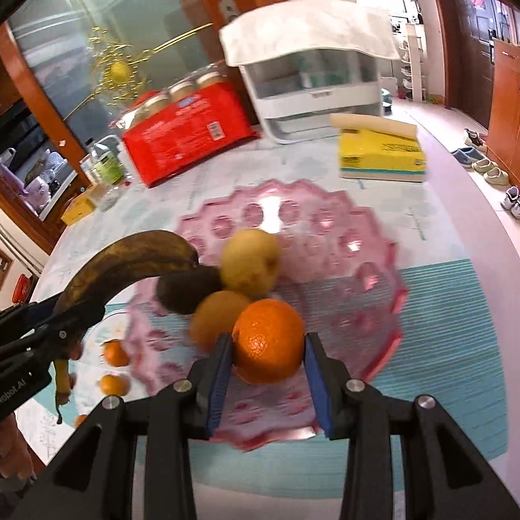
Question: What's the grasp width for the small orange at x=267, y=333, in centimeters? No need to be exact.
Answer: about 3 centimeters

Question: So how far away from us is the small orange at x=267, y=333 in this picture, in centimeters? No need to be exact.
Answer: about 11 centimeters

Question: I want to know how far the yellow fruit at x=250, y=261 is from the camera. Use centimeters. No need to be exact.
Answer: about 23 centimeters

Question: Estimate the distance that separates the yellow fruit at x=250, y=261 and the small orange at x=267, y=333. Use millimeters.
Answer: about 127 millimeters

